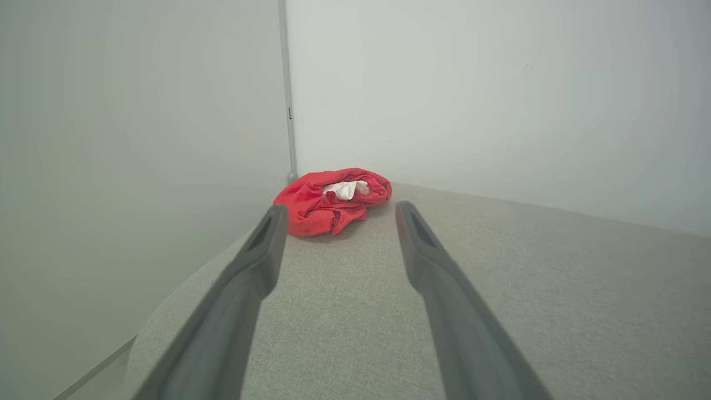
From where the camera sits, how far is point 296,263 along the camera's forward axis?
1.160 ft

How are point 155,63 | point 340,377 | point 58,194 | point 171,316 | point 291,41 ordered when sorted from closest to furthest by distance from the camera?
point 340,377, point 171,316, point 58,194, point 155,63, point 291,41

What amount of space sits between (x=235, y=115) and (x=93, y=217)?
36.9cm

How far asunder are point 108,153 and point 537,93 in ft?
2.86

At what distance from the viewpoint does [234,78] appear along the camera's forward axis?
25.82 inches

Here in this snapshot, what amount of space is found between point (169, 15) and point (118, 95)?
0.18m

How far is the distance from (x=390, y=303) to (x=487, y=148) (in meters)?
0.57

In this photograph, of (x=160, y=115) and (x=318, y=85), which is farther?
(x=318, y=85)

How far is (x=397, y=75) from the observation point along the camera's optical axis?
0.73m

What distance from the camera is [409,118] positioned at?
2.491ft

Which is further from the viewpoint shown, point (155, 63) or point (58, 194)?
point (155, 63)

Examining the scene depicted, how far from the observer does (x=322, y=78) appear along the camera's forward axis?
2.688ft

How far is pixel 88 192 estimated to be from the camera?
1.377 feet

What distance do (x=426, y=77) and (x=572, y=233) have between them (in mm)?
492

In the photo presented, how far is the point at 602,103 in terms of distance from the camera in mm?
577

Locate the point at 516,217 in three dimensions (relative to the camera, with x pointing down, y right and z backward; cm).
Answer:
(4.2, 27.3, -45.3)

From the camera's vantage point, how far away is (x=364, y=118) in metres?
0.81

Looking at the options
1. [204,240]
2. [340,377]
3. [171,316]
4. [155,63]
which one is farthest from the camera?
[204,240]

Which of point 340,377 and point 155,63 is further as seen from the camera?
point 155,63

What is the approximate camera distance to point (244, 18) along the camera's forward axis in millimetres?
649

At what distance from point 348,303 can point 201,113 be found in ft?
1.75

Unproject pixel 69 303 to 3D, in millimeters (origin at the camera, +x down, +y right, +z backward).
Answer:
(179, -460, -413)

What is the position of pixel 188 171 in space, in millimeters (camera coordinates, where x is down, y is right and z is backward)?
(-46, -361, -585)
